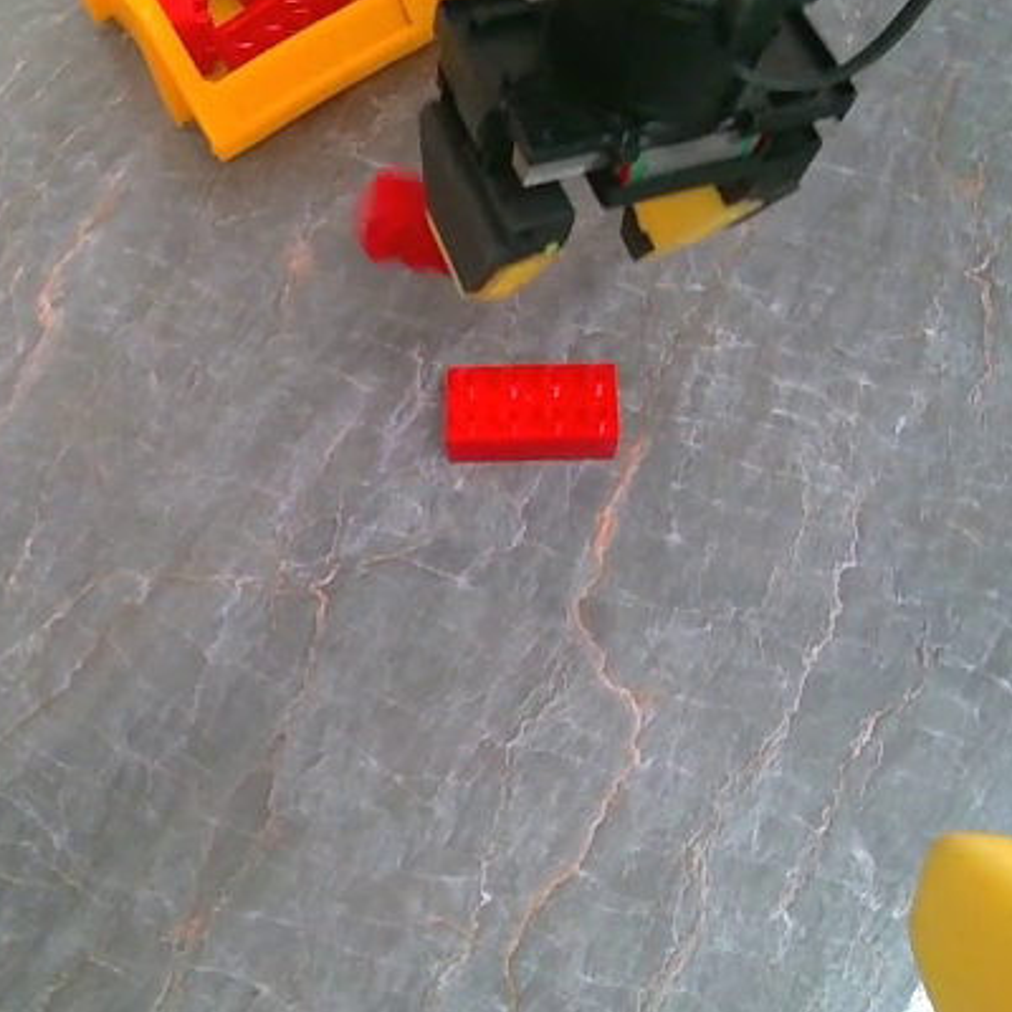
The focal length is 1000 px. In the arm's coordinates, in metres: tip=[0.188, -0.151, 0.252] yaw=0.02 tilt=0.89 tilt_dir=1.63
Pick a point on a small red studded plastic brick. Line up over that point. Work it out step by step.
Small red studded plastic brick: pixel (504, 411)
Spot straight below the gripper: (476, 946)
Error right in the picture ≈ 0.018 m
Error up in the picture ≈ 0.182 m
Picture right, in the arm's axes = (cos(yaw), sin(yaw)) = (cos(0.02), sin(0.02)) = (1.000, 0.020)
Picture up, in the arm's axes = (-sin(yaw), cos(yaw)) = (-0.020, 1.000)
Move = error right · picture right + error up · picture up = 0.018 · (1.000, 0.020) + 0.182 · (-0.020, 1.000) = (0.014, 0.182) m
Target = tip + move = (0.188, -0.151) + (0.014, 0.182) = (0.202, 0.031) m
Distance to move = √(0.014² + 0.182²) = 0.183 m
Lined up to begin with (within 0.02 m)? 0.183 ≥ 0.02, so no
